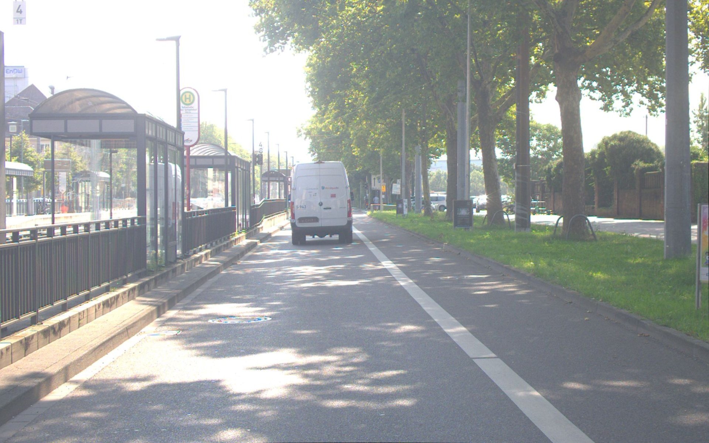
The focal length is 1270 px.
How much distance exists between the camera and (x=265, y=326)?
1519cm

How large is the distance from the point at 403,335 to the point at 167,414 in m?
5.17

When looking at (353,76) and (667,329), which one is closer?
(667,329)

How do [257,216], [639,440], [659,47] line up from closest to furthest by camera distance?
[639,440] → [659,47] → [257,216]

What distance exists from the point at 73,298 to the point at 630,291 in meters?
7.79

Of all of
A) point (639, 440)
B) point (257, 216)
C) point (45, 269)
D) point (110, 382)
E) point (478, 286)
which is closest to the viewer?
point (639, 440)

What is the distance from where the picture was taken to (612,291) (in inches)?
676

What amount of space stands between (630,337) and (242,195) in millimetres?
28559

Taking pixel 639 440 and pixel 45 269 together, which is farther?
pixel 45 269

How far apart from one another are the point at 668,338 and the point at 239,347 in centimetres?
433

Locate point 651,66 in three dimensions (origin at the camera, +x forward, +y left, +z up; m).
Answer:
(51.69, -12.25, 6.13)

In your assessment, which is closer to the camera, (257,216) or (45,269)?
(45,269)

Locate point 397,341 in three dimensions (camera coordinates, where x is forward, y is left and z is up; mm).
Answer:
(13253, -471, -1293)

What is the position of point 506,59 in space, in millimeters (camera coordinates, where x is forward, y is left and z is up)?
(47297, -5781, 5855)

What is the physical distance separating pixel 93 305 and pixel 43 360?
353 centimetres

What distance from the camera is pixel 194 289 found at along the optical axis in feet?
65.4

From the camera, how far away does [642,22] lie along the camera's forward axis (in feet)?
123

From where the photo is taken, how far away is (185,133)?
24127 mm

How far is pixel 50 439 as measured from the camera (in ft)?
26.8

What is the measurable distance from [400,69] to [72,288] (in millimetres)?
40189

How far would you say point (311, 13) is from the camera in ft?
105

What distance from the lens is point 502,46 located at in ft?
145

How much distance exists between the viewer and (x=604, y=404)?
9.16 meters
